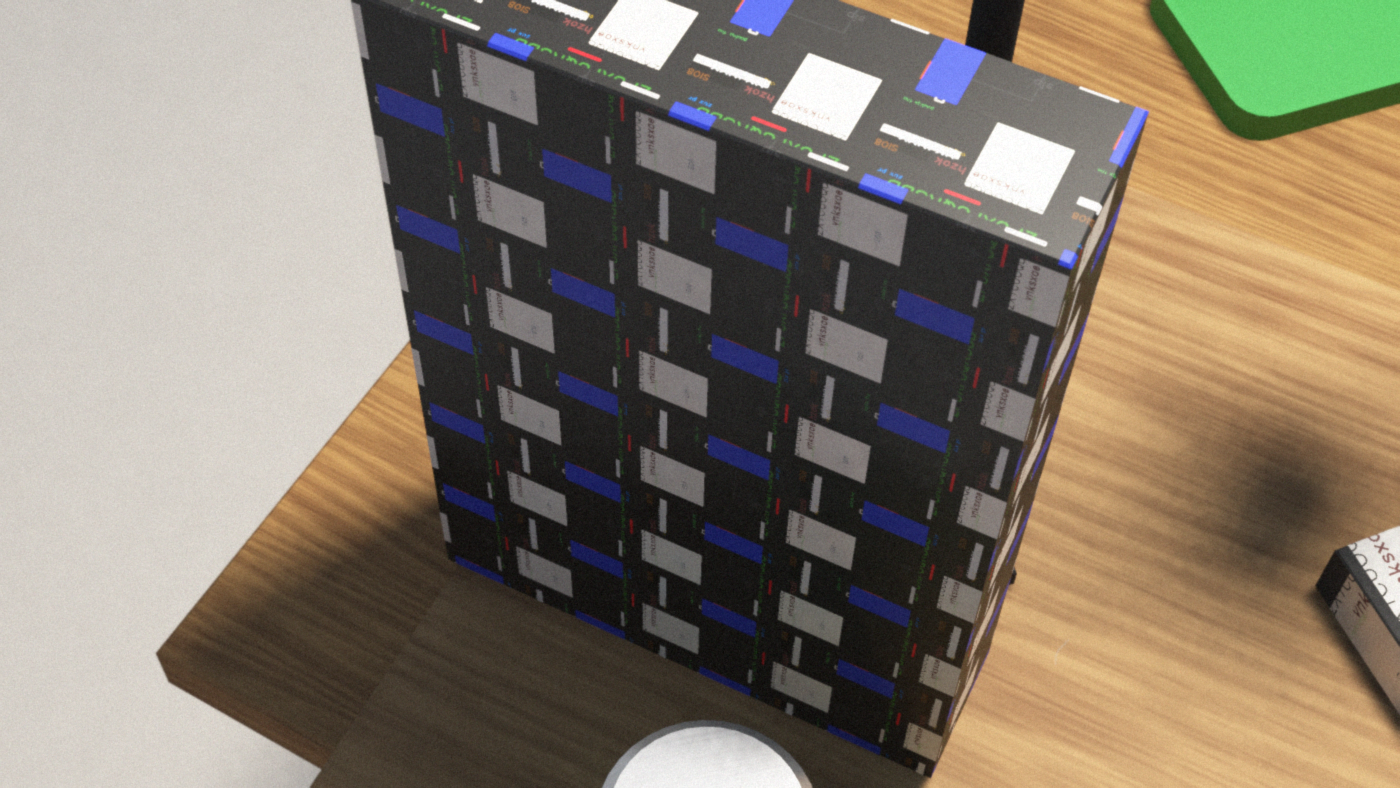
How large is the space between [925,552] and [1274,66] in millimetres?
421

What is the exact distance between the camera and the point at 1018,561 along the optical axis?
0.772 metres

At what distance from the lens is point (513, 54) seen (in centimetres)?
51.1

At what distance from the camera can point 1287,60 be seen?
0.922 meters

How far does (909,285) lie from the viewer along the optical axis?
50.8 cm

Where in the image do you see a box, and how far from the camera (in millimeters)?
[744,325], 555 millimeters

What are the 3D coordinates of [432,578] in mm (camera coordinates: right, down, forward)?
(-102, 70, 765)

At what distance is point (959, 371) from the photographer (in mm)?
526

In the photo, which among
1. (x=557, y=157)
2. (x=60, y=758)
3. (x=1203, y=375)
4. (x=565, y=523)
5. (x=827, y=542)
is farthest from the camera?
(x=60, y=758)

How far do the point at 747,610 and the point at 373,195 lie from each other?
1262mm

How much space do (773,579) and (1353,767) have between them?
9.21 inches

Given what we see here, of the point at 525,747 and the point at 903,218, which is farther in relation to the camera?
the point at 525,747

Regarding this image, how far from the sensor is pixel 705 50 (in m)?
0.512

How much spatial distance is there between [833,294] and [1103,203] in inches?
3.02

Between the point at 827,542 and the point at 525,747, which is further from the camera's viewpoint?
the point at 525,747

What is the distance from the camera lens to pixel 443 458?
703 mm

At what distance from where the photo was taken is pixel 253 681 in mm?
739

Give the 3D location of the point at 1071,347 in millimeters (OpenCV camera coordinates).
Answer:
(104, -13, 562)
